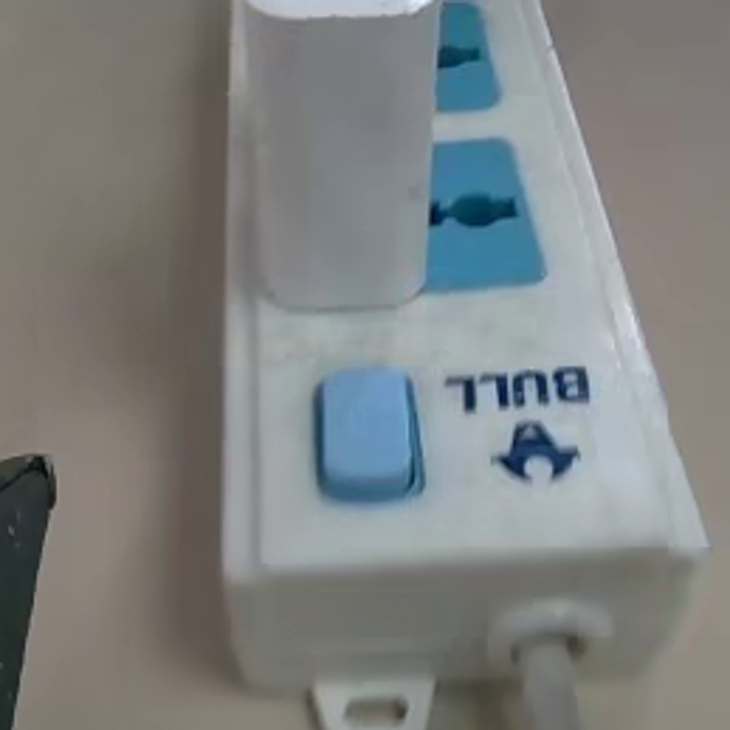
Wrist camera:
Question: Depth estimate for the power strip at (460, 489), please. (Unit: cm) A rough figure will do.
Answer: 13

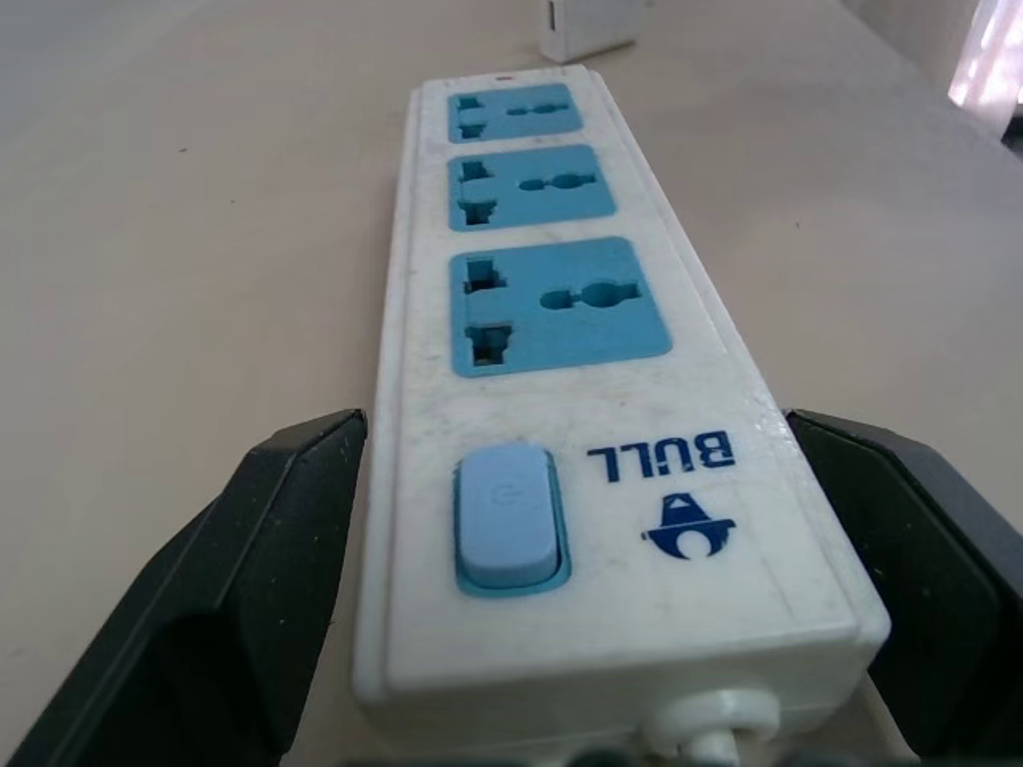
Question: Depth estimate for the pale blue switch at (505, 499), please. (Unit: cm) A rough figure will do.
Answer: 7

